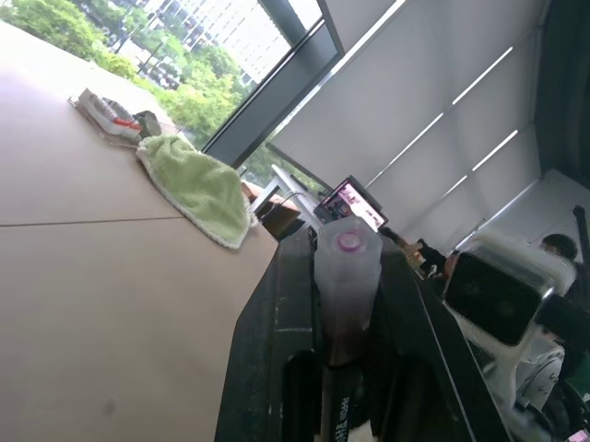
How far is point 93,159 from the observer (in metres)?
0.41

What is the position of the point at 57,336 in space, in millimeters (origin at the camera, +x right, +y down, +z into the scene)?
(-144, 66, 219)

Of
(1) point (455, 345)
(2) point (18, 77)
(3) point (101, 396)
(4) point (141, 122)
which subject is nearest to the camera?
(1) point (455, 345)

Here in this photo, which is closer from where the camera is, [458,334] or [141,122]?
[458,334]

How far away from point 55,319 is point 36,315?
0.44 inches

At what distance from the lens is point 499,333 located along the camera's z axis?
0.17 meters

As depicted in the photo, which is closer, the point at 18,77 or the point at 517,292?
the point at 517,292

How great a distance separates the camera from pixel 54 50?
0.54m

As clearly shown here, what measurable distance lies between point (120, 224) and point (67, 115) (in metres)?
0.19

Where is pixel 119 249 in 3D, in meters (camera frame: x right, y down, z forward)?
(-0.156, 0.020, 0.323)

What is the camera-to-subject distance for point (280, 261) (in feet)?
0.26

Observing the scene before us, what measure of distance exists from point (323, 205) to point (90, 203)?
2.921 ft

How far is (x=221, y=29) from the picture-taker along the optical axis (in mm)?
1729

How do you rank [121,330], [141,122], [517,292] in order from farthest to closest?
[141,122]
[121,330]
[517,292]

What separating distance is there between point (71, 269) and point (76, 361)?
7.6 cm

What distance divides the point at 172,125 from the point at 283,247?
0.54 meters

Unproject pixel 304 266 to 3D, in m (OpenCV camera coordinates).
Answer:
(0.002, 0.008, 0.074)

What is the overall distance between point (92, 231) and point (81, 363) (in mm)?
132

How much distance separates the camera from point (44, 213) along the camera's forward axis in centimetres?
28.6

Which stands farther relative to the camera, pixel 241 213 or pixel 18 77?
pixel 241 213

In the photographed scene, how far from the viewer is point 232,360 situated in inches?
2.44

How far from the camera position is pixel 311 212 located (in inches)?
43.91

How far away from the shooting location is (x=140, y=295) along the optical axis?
0.30m
